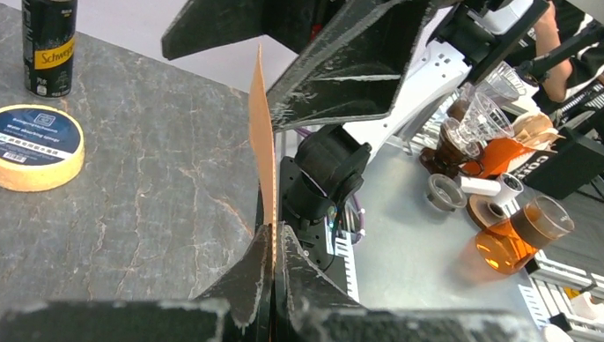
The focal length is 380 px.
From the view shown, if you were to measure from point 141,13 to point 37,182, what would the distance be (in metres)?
0.38

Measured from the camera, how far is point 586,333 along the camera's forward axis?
25.46 inches

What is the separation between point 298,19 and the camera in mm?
239

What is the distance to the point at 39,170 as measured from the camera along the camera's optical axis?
38.7 cm

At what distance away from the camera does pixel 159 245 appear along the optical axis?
43.1 centimetres

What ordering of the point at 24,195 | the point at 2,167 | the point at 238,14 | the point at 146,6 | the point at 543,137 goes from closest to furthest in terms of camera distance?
the point at 238,14
the point at 2,167
the point at 24,195
the point at 146,6
the point at 543,137

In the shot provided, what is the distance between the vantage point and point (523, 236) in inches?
25.86

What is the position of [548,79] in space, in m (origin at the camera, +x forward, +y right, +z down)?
(1.349, 0.840, -0.310)

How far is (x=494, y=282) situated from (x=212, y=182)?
50.2 centimetres

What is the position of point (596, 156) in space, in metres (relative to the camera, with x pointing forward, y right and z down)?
(2.681, 1.993, -0.096)

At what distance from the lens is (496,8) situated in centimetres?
30.8

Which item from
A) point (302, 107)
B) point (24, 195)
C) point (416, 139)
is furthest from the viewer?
point (416, 139)

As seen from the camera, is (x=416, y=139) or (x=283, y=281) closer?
(x=283, y=281)

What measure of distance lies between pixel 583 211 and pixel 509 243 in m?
2.93

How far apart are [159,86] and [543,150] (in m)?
0.78

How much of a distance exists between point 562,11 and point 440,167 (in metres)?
0.96

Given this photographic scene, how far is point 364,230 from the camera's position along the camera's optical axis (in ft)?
1.98

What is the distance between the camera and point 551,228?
0.62 meters

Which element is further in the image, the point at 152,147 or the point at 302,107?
the point at 152,147

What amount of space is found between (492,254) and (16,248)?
0.71 meters

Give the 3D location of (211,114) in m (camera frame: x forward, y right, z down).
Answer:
(0.635, -0.152, -0.095)

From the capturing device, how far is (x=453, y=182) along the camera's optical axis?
2.489ft

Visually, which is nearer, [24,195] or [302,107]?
[302,107]
